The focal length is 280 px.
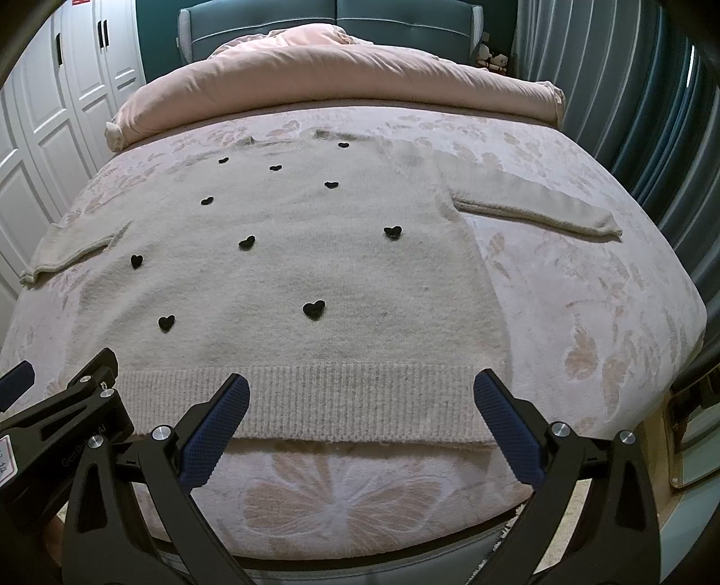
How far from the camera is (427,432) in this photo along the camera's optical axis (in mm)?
182

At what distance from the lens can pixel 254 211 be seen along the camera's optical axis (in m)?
0.337

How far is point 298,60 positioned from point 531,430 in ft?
2.846

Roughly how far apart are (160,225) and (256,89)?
55.4 cm

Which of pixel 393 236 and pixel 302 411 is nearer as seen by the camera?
pixel 302 411

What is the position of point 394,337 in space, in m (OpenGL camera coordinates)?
(0.028, -0.038, -0.225)

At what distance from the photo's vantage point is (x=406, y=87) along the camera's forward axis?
651 mm

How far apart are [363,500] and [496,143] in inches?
28.92

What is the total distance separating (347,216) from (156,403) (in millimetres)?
294

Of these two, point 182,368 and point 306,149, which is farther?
point 306,149

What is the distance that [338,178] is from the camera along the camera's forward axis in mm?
386

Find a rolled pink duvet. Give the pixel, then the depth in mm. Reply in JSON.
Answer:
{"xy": [323, 76], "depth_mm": 598}

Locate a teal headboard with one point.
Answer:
(333,18)

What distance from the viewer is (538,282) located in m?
0.282

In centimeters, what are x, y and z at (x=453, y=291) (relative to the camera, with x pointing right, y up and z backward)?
(8.9, 0.1, -25.4)

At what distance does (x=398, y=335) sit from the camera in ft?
0.744

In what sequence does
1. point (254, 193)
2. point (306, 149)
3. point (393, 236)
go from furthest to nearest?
1. point (306, 149)
2. point (254, 193)
3. point (393, 236)

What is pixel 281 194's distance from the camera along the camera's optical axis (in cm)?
36.0

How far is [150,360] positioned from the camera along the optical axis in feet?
0.656
